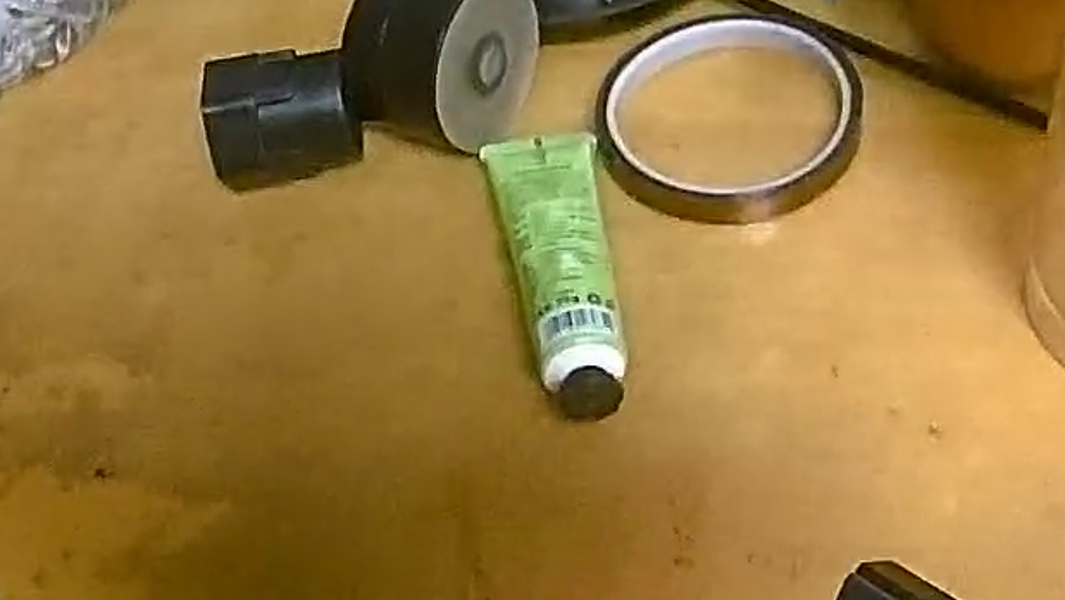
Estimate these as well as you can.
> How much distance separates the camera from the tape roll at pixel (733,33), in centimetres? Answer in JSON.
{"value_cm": 41.9}
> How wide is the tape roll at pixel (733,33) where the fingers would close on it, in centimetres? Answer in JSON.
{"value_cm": 8.4}
